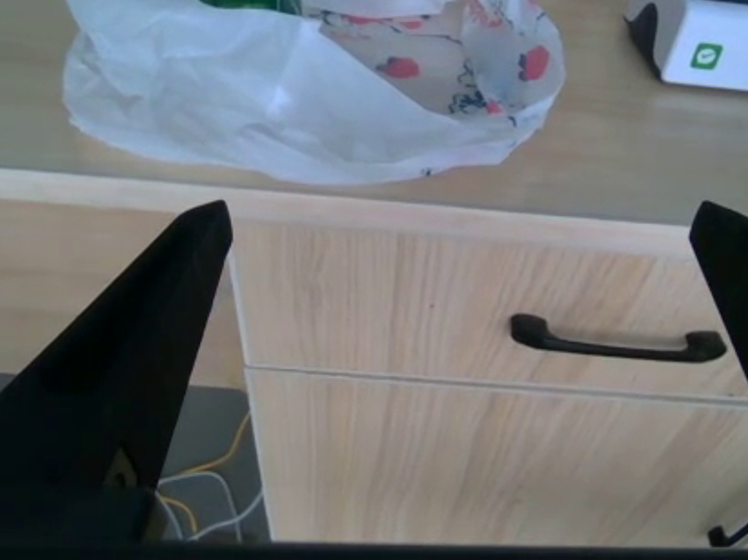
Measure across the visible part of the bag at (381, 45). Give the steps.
True size ≈ 27.3 cm
Edges: (73, 45), (559, 45)
Size in the image = 559 − 73 = 486 px
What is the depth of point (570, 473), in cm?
46.7
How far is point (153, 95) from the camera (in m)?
0.222
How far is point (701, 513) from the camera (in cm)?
51.1
